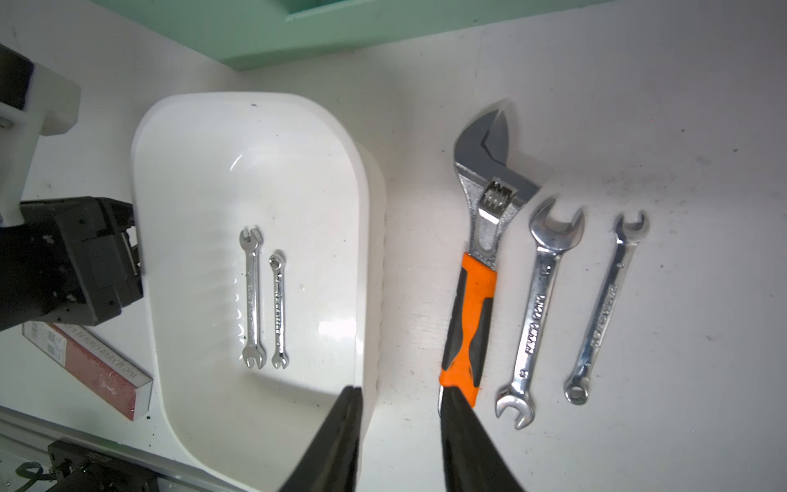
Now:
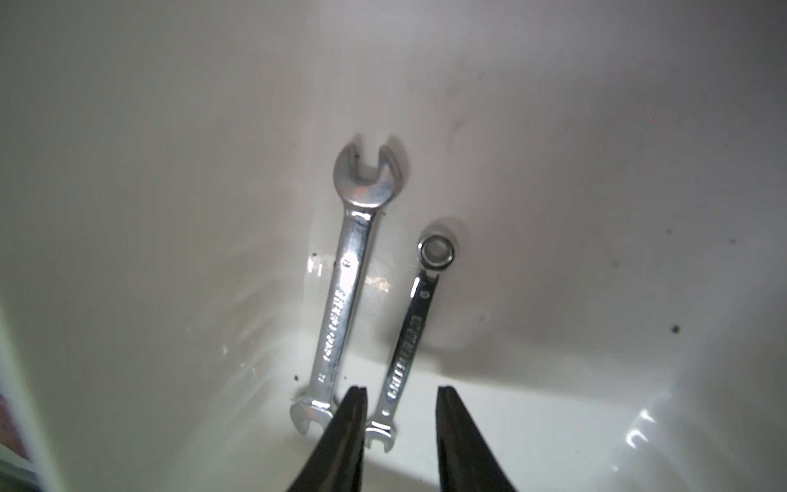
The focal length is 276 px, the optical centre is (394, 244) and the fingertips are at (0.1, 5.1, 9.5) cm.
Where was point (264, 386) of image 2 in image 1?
[227, 340]
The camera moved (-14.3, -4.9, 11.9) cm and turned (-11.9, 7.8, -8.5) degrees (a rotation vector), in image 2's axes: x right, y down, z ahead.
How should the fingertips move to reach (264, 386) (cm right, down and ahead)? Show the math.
Match in image 1: (227, 340)
Lens distortion: small
Corrected for the turn = (227, 340) rotated by (11.9, -7.8, 8.5) degrees = (170, 256)
Disparity in y = 256 - 386 = -130 px
Pixels from centre = 256 - 244 = 12 px
Depth = (focal length * move down - pixels from centre * move ahead) / disparity = (276 * (-4.9) - 12 * 11.9) / (-130) = (-1352.4 - 142.8) / (-130) = -1495.2 / (-130) = 11.5 cm
Right of the camera ~ -5.4 cm
Down from the camera ~ 5.5 cm
From the fingertips = (right, down, depth) - fingertips = (-5.4, 5.5, 11.5) - (0.1, 5.1, 9.5) = (-5.5, 0.4, 2.0) cm
Between the fingers? no
